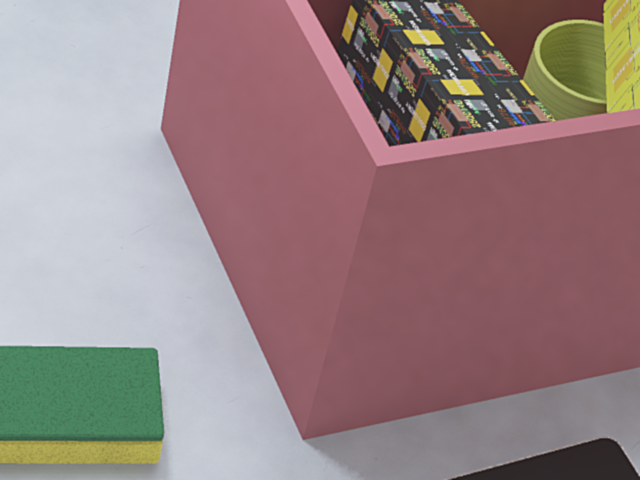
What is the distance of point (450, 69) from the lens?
3.500ft

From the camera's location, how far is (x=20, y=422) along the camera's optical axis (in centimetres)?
97.2

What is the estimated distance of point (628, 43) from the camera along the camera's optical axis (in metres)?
1.095

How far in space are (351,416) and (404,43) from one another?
0.224 m

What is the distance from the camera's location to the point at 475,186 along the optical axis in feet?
3.003

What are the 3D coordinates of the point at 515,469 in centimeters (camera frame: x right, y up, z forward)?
(11.1, -13.1, 103.2)

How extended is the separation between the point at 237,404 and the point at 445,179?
0.216 meters

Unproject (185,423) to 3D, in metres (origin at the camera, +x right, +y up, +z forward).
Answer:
(-0.076, -0.104, 1.025)

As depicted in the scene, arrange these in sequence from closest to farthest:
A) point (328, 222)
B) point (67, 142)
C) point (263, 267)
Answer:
1. point (328, 222)
2. point (263, 267)
3. point (67, 142)

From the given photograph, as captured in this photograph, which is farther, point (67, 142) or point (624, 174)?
point (67, 142)

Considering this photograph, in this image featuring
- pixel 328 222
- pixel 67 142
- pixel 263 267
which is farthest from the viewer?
pixel 67 142

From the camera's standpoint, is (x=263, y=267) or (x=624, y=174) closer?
(x=624, y=174)

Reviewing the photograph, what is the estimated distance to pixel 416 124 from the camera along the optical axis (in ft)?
3.479

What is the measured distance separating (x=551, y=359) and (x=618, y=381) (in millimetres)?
59

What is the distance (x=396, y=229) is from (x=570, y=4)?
37.2 centimetres

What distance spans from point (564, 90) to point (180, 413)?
313mm

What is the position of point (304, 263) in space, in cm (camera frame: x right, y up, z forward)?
(-0.8, -1.3, 98.4)

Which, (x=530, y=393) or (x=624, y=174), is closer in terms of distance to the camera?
(x=624, y=174)

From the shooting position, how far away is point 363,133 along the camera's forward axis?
888 millimetres

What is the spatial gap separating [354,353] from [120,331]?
156mm

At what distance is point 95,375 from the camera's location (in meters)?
1.003

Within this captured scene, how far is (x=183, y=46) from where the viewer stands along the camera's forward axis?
111.5 centimetres

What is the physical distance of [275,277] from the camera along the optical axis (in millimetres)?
1030
